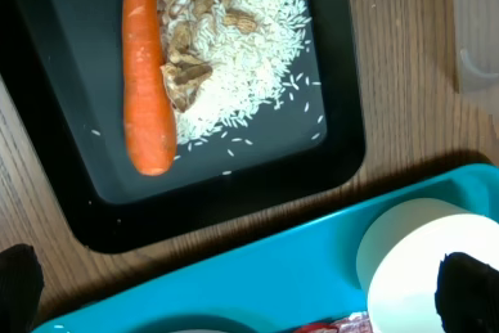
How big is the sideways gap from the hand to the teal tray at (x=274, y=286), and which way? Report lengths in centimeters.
right: 2.8 centimetres

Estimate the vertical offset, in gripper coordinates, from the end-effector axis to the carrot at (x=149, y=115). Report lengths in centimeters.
down: 3.2 centimetres

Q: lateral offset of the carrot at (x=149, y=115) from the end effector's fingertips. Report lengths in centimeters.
left: 5.2 centimetres

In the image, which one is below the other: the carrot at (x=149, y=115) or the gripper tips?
the gripper tips

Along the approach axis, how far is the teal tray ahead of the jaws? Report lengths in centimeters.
17.6 centimetres

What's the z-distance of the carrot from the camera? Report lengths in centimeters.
24.3 centimetres

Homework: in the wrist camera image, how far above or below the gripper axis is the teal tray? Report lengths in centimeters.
down: 19.9 centimetres

